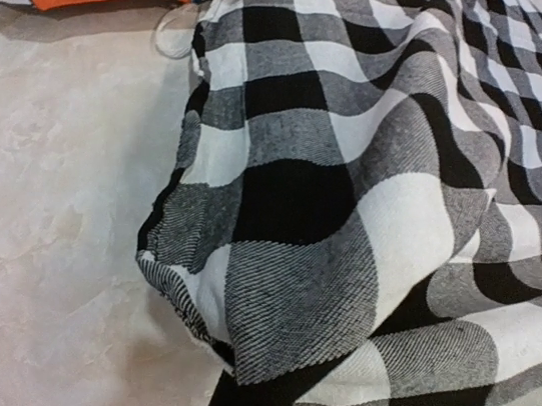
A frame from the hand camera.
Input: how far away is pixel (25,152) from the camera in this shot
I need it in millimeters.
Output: I'd estimate 176mm.
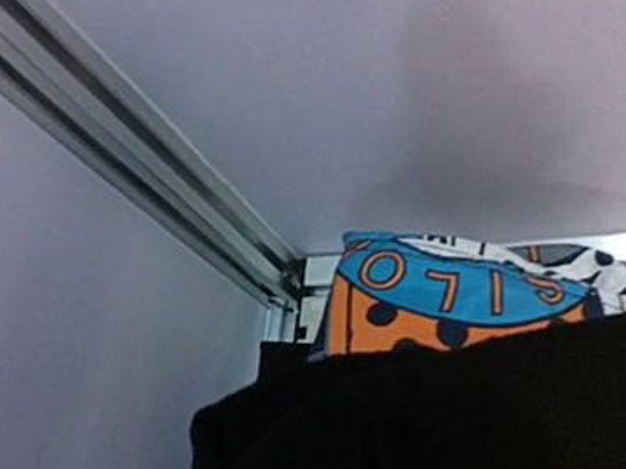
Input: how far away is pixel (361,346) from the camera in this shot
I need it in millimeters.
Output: I'd estimate 233mm.
